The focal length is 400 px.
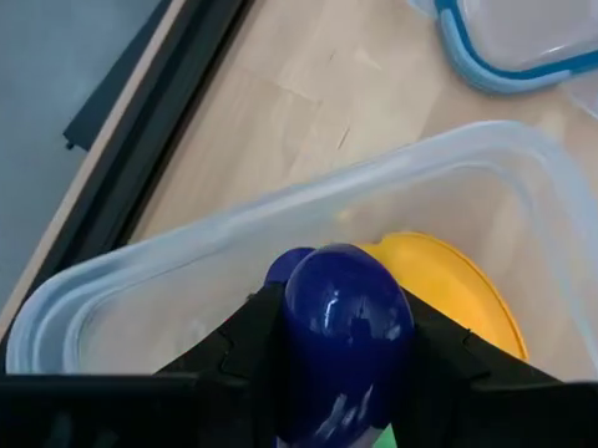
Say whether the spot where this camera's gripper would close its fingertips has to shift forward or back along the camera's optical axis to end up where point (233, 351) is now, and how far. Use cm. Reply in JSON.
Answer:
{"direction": "back", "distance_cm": 4.3}

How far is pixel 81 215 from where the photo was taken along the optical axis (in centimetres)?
17.0

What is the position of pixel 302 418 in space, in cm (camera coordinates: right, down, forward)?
(0.1, 3.7, 7.7)

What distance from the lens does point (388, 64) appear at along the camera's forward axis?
0.191 metres

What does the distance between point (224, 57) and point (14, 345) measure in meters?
0.146

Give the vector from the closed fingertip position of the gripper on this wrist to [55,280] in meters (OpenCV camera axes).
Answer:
(-0.077, -0.004, 0.002)

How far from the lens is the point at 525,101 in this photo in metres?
0.189

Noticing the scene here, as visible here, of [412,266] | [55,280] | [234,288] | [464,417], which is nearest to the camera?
[464,417]

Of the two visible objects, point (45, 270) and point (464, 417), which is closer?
point (464, 417)

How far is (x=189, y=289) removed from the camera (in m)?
0.178

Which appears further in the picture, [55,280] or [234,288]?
[234,288]

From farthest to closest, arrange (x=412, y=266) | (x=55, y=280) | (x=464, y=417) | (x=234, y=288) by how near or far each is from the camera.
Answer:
(x=234, y=288)
(x=412, y=266)
(x=55, y=280)
(x=464, y=417)

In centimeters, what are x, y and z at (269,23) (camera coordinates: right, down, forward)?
(-1.4, -9.7, 19.4)

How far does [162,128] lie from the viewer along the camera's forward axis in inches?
6.76

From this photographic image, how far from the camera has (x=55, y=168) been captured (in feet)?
2.581

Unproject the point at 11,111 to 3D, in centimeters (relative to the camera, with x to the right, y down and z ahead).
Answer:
(-58.7, -23.0, 81.0)

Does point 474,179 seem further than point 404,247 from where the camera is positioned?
Yes

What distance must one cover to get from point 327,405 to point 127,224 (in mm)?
139

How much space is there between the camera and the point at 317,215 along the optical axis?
0.596ft

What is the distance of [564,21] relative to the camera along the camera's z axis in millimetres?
187

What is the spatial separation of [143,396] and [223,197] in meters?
0.152

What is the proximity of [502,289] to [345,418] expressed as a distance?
13.1cm

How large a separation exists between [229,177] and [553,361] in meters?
0.163

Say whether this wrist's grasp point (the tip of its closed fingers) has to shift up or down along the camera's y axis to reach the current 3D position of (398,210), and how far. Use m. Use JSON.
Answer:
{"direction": "up", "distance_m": 0.026}

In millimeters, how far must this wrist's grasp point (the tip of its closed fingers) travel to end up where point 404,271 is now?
51

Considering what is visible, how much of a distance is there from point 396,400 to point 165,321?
125 mm

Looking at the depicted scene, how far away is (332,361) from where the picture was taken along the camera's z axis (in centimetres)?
7.2
